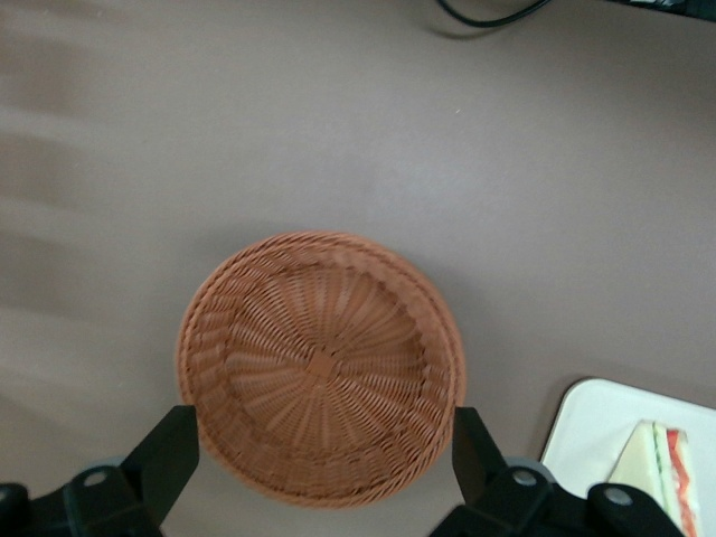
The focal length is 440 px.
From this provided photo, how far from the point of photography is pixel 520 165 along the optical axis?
0.45 meters

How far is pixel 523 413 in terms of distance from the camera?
48.4 cm

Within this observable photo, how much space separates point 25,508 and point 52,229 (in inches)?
19.18

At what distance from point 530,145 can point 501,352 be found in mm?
221

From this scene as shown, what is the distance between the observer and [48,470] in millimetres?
533

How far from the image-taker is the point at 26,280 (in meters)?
0.50

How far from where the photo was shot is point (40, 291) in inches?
19.72

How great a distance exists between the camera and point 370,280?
45.8 centimetres

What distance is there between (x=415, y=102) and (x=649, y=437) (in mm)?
433

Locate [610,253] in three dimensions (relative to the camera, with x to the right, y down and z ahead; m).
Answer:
(0.262, -0.022, 0.454)

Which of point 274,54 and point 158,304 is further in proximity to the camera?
point 158,304

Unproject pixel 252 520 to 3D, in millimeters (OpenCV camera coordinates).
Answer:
(-132, 300, 525)

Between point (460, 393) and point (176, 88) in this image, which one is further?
point (176, 88)

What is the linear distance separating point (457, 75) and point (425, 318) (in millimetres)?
248

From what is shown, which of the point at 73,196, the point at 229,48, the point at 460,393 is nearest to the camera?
the point at 460,393

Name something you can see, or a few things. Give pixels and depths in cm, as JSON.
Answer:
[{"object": "tray", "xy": [594, 431], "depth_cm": 47.9}, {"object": "sandwich", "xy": [661, 476], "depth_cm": 43.6}]

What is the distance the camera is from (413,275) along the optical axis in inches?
16.11

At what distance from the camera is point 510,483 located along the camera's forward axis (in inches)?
4.01
